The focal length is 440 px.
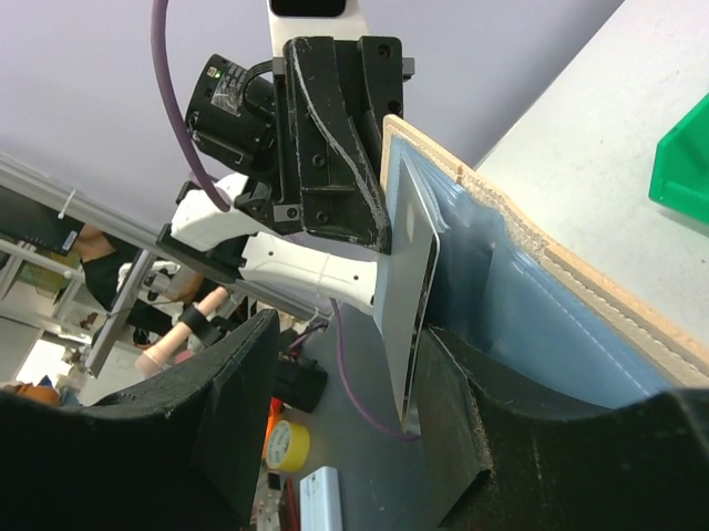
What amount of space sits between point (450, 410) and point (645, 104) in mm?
649

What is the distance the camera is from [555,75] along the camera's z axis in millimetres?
745

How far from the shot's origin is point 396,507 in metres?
0.59

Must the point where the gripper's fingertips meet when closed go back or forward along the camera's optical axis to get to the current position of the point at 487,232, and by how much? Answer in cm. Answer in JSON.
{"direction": "back", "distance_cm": 3.8}

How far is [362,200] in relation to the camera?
19.1 centimetres

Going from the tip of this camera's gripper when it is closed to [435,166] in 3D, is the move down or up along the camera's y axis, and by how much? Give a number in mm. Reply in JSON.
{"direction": "up", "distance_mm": 49}

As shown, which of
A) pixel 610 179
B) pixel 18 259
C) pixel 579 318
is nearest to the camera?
pixel 579 318

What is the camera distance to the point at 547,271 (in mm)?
92

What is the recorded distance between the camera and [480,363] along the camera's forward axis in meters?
0.10

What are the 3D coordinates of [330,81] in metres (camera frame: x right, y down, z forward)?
(-0.011, -0.091, 0.216)

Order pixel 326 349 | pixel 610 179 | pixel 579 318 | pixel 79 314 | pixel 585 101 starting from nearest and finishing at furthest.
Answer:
pixel 579 318
pixel 610 179
pixel 585 101
pixel 326 349
pixel 79 314

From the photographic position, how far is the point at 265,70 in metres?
0.28

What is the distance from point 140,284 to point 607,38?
98.5cm

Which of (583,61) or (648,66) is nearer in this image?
(648,66)

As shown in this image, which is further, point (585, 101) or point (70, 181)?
point (70, 181)

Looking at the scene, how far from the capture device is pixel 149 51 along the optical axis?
613 millimetres

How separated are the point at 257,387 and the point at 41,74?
0.71 metres

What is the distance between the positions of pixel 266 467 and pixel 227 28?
2.529ft

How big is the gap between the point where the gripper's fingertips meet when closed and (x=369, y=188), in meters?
0.06

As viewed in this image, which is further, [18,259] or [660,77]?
[18,259]

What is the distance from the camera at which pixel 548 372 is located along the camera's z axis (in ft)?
0.32

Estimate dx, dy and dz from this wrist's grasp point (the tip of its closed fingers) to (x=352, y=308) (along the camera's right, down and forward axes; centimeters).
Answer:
(0.4, 7.3, 75.5)

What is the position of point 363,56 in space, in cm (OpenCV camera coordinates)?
(0.6, -10.6, 22.3)

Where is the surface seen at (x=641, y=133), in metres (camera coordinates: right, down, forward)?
(0.372, -0.168, 0.553)

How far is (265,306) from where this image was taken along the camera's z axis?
1.03m

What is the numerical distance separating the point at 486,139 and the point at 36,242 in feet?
2.81

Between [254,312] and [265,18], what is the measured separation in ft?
2.46
